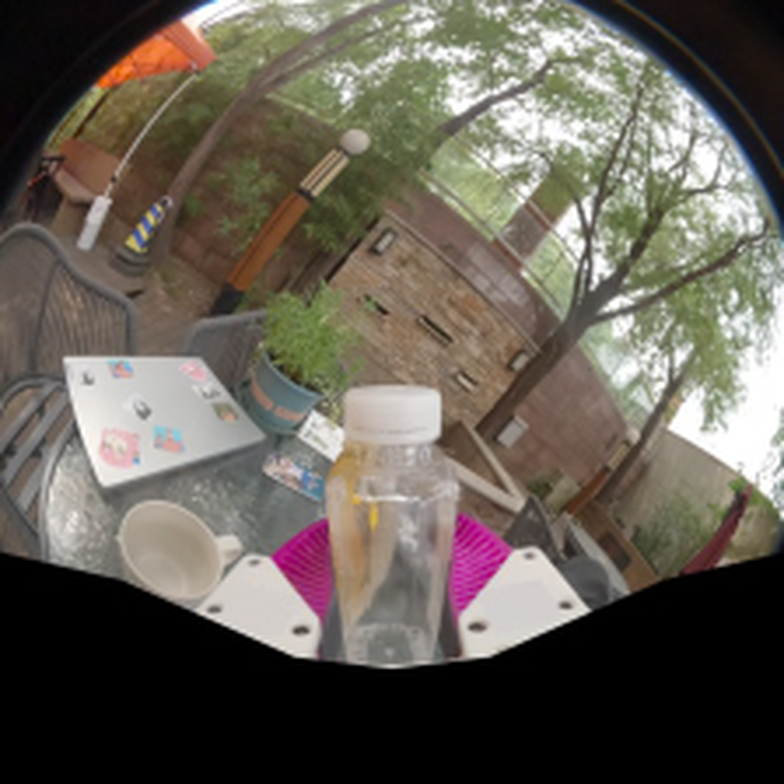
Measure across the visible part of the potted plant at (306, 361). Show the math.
Actual span ≈ 27.1 cm
Edge pixels: (291, 429), (324, 289)
Span in the image = √((324 − 291)² + (429 − 289)²) = 144 px
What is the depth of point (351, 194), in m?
2.315
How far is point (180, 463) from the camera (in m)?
0.298
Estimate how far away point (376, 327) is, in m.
3.311
